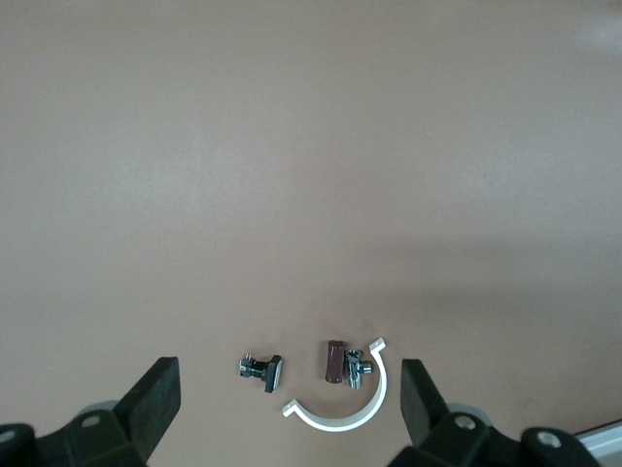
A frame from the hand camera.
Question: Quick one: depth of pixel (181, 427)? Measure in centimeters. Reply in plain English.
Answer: The camera is separated from pixel (181, 427) by 62.0 centimeters.

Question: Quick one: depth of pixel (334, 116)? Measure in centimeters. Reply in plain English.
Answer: The camera is separated from pixel (334, 116) by 58.0 centimeters.

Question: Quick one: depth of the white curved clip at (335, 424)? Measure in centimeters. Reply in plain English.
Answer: The camera is separated from the white curved clip at (335, 424) by 60.4 centimeters.

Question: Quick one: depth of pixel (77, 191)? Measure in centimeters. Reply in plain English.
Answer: The camera is separated from pixel (77, 191) by 58.7 centimeters.

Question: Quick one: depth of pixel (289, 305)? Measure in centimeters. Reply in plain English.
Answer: The camera is separated from pixel (289, 305) by 60.5 centimeters.

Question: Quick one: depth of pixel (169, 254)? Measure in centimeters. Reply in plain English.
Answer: The camera is separated from pixel (169, 254) by 59.6 centimeters.

